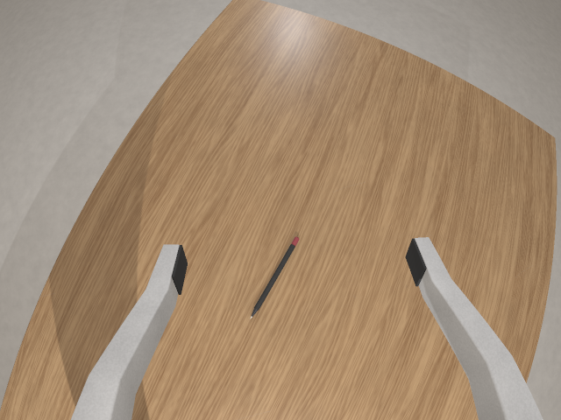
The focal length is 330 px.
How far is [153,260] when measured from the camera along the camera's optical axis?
1.393ft

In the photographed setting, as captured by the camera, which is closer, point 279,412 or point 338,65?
point 279,412

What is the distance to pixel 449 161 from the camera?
0.50 metres

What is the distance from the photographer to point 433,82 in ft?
1.83

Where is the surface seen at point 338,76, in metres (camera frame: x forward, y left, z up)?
(0.541, -0.104, 0.235)

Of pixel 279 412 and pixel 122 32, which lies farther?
pixel 122 32

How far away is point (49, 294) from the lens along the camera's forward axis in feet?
1.29

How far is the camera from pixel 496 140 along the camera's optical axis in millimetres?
529

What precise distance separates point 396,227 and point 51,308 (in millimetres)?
527

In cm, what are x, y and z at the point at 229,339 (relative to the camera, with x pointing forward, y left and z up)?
(40.0, 6.5, -16.7)

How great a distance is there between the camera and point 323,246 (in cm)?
44.6

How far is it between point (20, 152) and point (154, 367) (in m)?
1.70

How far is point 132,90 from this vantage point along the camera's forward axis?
5.041 ft

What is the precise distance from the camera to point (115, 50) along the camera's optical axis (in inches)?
64.08

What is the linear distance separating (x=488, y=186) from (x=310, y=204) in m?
0.32

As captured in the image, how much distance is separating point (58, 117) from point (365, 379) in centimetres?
186.0

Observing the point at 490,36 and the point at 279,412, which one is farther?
the point at 490,36
